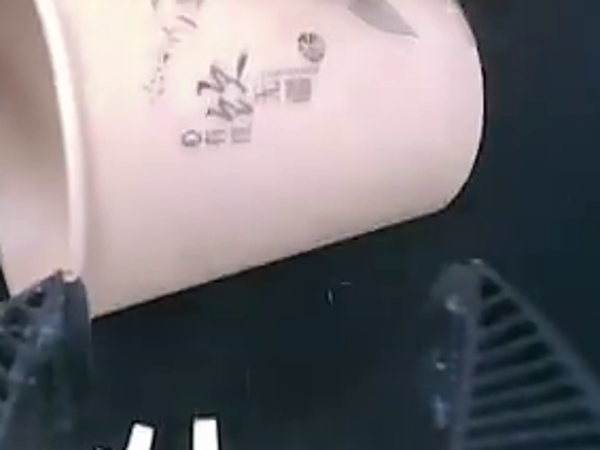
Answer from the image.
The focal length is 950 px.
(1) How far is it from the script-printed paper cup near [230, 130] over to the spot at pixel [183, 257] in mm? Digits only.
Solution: 23
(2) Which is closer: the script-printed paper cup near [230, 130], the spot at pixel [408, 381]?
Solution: script-printed paper cup near [230, 130]
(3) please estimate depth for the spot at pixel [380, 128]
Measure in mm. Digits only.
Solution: 173
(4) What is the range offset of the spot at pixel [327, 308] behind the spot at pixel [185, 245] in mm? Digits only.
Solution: 65
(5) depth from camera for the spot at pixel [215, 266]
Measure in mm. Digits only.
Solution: 166
